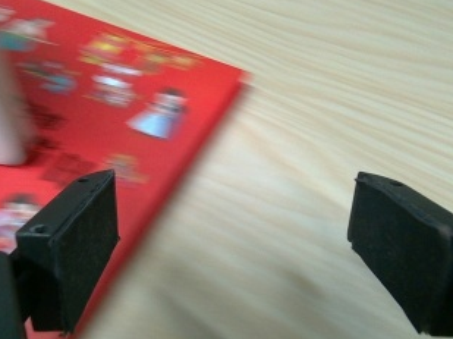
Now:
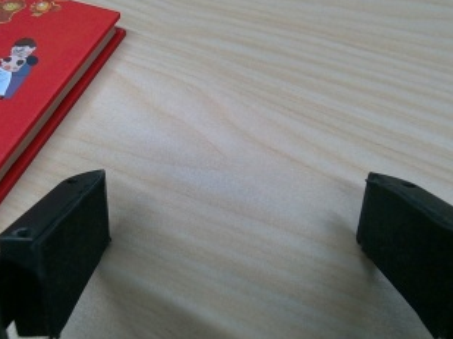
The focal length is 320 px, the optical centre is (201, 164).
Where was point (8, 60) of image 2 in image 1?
[159, 106]
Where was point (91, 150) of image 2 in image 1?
[223, 189]
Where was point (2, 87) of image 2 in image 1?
[157, 128]
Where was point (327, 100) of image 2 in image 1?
[429, 167]
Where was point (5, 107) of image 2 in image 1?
[161, 146]
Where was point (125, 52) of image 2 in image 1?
[248, 105]
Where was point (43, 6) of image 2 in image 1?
[183, 60]
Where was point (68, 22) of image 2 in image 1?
[205, 77]
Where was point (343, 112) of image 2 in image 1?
[445, 179]
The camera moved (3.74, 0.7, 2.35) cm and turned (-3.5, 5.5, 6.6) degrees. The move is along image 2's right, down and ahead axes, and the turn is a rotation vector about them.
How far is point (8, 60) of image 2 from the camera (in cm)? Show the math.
In image 1: (159, 106)
Lens distortion: small
Corrected for the turn = (159, 106) rotated by (3.5, -5.5, -6.6) degrees = (119, 92)
Shift in x = 119 - 8 = 111 px
Pixels from centre = 119 - 201 = -82 px
Depth = (focal length * move right - pixels from centre * move ahead) / shift = (320 * 3.74 - (-82) * 2.35) / 111 = (1196.8 - (-192.7)) / 111 = 1389.5 / 111 = 12.5 cm
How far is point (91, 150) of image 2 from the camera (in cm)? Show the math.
In image 1: (223, 189)
Lens distortion: small
Corrected for the turn = (223, 189) rotated by (3.5, -5.5, -6.6) degrees = (194, 168)
Shift in x = 194 - 91 = 103 px
Pixels from centre = 194 - 201 = -7 px
Depth = (focal length * move right - pixels from centre * move ahead) / shift = (320 * 3.74 - (-7) * 2.35) / 103 = (1196.8 - (-16.45)) / 103 = 1213.25 / 103 = 11.8 cm
